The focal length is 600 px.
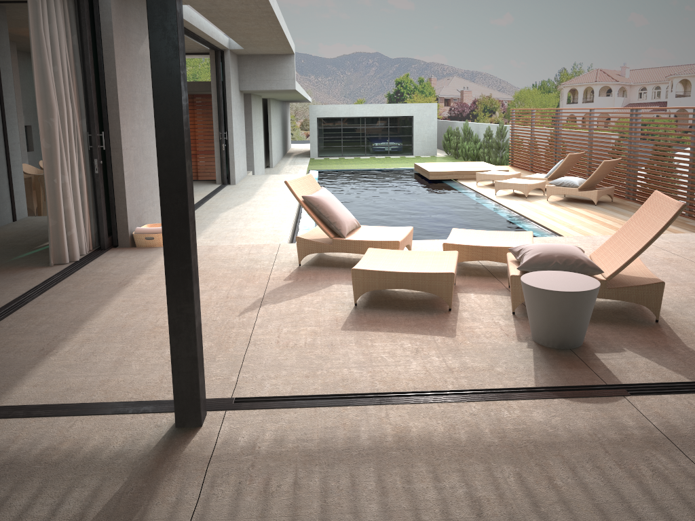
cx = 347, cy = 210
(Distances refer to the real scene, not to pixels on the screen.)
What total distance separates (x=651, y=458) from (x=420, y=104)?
98.9ft

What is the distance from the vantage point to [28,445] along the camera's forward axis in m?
2.68

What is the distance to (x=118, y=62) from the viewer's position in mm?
6475

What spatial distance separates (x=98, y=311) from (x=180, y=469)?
2.42 metres

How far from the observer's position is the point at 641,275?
4332 millimetres

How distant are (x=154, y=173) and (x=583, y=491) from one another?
661cm

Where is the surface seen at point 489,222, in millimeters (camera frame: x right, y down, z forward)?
(2240, 200, 9447)

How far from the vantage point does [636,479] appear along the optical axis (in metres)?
2.36

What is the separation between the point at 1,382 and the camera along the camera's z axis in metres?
3.37

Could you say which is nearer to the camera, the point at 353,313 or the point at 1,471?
the point at 1,471

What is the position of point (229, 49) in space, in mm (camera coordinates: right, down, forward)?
(-2819, -3856, 14359)

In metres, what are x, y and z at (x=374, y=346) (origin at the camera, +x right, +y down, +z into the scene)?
(0.17, 0.86, 3.78)

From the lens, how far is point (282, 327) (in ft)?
13.6

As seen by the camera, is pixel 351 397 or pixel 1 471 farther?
pixel 351 397

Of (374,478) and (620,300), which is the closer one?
(374,478)

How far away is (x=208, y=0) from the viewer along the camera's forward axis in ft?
26.5

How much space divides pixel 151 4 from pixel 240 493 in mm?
2003

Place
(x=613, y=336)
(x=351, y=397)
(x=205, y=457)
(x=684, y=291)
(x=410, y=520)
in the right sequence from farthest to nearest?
(x=684, y=291), (x=613, y=336), (x=351, y=397), (x=205, y=457), (x=410, y=520)

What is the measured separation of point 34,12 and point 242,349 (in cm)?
393

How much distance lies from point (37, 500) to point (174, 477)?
1.65 ft

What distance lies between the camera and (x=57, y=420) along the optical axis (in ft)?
9.49

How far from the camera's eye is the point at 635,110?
11067mm

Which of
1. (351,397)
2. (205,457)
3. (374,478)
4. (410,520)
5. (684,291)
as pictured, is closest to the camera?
(410,520)
